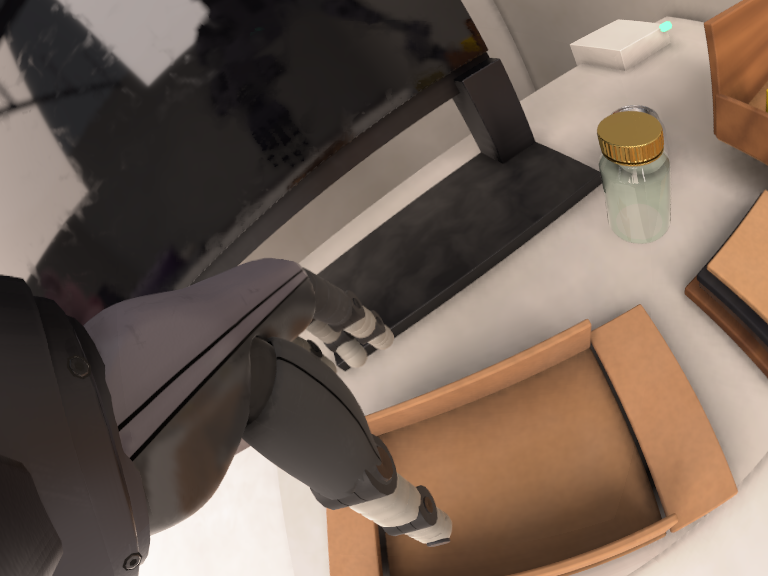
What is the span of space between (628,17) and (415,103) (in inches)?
32.60

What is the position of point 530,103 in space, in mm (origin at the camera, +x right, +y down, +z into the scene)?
(250, -314, 485)

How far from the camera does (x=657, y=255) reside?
9.13 inches

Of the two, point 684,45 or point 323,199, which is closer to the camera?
point 684,45

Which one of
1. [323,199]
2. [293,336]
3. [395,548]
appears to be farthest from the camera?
[323,199]

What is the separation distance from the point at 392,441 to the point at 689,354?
254 millimetres

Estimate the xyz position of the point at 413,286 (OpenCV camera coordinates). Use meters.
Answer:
(0.032, -0.002, 0.365)

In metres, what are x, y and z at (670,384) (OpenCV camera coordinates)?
(0.188, 0.063, 0.162)

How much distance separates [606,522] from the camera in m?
0.15

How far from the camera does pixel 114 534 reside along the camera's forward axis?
27 millimetres

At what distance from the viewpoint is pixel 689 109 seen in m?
0.28

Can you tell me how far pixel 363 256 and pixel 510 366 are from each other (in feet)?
0.94

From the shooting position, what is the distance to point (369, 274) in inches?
16.61

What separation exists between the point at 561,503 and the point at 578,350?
0.362 ft

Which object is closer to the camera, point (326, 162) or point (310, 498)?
point (310, 498)

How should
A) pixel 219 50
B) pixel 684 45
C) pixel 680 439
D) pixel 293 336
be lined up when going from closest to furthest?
pixel 293 336, pixel 680 439, pixel 219 50, pixel 684 45

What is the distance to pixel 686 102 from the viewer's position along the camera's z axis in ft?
0.94

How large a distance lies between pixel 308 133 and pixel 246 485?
1.394ft

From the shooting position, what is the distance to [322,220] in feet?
4.53

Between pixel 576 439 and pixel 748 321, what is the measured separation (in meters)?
0.15

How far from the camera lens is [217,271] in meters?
0.41

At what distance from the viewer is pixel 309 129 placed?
0.33m

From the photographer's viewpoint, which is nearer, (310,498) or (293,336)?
(293,336)
